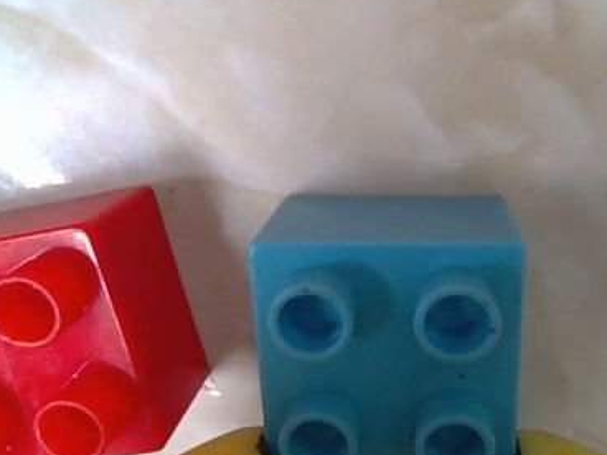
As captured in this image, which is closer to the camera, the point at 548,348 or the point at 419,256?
the point at 419,256

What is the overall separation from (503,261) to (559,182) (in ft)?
0.07

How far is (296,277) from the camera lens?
74mm

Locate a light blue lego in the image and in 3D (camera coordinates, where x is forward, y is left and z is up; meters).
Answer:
[390, 365], at (0.076, -0.010, -0.016)

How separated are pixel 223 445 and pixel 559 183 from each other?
0.06m

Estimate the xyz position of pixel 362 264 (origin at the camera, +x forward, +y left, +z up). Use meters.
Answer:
(0.074, -0.007, -0.004)

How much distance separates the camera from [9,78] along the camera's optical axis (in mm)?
95

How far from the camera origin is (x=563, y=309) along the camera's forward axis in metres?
0.09

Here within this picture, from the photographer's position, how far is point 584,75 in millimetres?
81

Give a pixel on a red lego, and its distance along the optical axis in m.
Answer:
(12, 347), 0.087 m

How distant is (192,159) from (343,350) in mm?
36

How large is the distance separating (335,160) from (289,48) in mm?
16

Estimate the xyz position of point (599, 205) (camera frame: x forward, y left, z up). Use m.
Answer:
(0.086, -0.041, 0.003)

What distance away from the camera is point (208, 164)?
9.4 centimetres

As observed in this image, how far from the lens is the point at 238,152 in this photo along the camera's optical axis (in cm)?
9.3

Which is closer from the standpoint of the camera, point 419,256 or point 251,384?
point 419,256

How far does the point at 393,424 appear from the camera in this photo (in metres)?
0.08

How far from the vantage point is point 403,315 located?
0.244 feet
